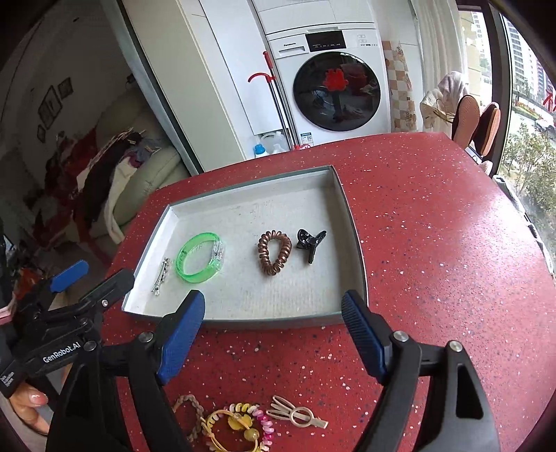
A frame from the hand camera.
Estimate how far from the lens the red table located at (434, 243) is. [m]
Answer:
0.196 m
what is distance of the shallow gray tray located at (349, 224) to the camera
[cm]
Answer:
22.1 cm
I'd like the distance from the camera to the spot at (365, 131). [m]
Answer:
1.092 m
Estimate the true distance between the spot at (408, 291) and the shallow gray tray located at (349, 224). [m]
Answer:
0.096 m
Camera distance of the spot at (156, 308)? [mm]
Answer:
250 mm
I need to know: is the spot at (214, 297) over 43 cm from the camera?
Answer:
no
